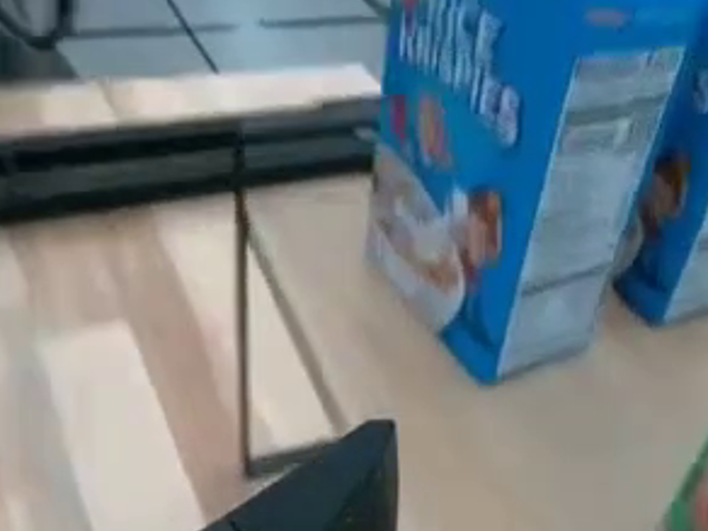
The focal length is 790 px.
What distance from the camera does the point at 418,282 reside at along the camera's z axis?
0.795 feet

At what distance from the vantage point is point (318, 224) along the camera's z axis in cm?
28.6

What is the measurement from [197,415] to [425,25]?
257mm

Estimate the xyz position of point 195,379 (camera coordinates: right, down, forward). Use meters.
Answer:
(-0.080, 0.060, 0.423)

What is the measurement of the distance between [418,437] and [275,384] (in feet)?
0.732

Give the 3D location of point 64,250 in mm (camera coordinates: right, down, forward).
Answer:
(-168, -7, 499)

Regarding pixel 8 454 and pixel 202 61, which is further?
pixel 202 61

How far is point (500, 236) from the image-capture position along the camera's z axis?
201 mm

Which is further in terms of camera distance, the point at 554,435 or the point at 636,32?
the point at 554,435

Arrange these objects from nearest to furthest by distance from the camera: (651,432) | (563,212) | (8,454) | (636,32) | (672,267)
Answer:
1. (636,32)
2. (563,212)
3. (651,432)
4. (672,267)
5. (8,454)

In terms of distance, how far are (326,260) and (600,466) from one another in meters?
0.115

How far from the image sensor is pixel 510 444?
0.207 metres

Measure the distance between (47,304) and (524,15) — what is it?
0.360 meters

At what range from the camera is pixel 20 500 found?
1.177ft

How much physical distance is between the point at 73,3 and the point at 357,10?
2.028 metres

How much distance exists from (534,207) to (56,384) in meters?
0.303

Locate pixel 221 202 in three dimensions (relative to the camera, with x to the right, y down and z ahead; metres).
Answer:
(-0.085, -0.041, 0.553)

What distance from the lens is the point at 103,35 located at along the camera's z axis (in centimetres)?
270.1

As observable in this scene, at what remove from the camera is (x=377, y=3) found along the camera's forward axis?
10.485ft

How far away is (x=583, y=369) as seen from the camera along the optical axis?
0.234 metres

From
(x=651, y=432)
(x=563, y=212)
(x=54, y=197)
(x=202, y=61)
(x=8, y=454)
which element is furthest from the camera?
(x=202, y=61)

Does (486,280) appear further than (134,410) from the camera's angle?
No

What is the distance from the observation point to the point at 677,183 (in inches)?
8.97
